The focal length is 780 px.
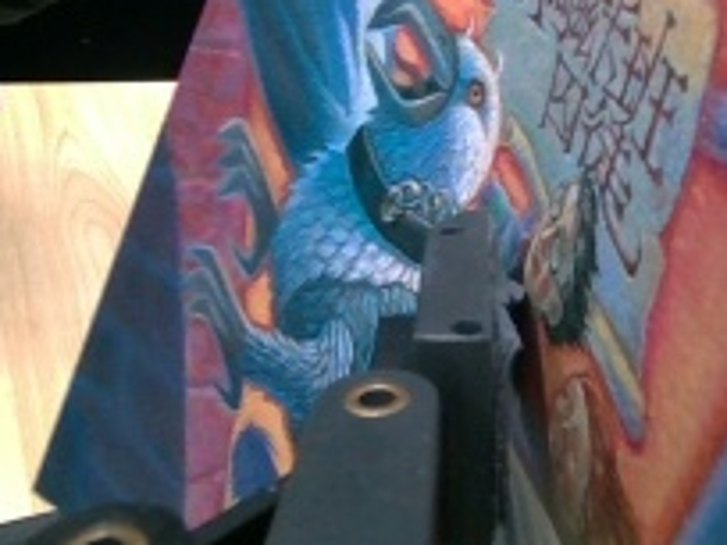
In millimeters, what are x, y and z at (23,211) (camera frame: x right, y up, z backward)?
(-171, 32, -427)

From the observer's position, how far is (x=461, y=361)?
0.266ft

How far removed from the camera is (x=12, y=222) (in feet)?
1.37

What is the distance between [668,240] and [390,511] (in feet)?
0.14

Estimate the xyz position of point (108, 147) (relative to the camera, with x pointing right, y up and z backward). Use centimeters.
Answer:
(-14.9, 7.6, -48.9)

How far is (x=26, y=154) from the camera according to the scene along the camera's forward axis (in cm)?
47.1

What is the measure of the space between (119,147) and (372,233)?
387 mm

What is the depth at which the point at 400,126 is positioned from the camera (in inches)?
5.35

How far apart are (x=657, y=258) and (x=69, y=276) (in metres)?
0.35

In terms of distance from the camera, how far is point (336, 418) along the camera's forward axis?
7.1 cm

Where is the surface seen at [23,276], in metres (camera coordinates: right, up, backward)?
(-0.155, -0.001, -0.389)

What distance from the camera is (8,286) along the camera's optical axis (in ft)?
1.25

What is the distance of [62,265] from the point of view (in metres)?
0.40

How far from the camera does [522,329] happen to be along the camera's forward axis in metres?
0.10

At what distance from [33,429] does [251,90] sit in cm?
20.4

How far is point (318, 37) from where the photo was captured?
15.4cm

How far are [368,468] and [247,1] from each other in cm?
13.0

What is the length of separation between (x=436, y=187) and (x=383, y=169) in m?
0.02
